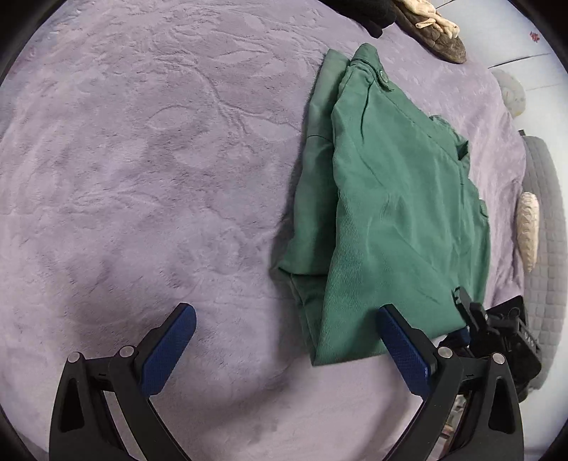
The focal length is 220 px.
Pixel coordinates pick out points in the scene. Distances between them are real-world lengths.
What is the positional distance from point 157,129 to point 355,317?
0.152 meters

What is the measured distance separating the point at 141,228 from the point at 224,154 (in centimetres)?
6.2

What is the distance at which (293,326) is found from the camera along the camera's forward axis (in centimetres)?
13.0

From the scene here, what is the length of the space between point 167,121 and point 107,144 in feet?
0.124

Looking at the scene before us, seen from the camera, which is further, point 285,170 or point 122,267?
point 285,170

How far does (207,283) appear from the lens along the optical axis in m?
0.109

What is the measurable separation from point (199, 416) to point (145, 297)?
8.4cm

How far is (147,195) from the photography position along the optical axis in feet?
0.315

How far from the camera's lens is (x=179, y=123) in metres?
0.103

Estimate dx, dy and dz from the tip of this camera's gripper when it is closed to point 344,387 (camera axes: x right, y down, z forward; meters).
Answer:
(0.049, 0.082, 0.012)

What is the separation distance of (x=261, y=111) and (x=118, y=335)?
0.162m

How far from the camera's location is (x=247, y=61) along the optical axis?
12.2 centimetres

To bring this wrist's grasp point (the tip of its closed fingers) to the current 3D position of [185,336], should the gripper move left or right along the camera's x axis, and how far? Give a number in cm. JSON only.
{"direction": "left", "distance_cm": 4.7}

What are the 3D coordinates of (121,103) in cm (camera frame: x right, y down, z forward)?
(-9.8, -8.3, 8.5)

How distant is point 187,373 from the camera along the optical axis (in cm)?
9.9

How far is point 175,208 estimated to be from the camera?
10.3 centimetres

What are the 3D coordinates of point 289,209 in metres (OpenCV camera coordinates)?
(0.003, -0.019, 0.133)

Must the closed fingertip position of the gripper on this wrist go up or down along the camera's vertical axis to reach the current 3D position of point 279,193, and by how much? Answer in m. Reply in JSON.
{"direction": "up", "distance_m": 0.064}

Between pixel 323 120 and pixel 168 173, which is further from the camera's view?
pixel 323 120

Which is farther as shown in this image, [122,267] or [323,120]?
[323,120]

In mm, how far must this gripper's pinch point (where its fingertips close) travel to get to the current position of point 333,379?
81

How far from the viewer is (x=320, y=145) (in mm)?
130

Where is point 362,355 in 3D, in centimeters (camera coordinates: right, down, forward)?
(4.4, 6.4, 10.6)

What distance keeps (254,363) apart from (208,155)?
12.4 centimetres

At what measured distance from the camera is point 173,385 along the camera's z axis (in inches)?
3.70
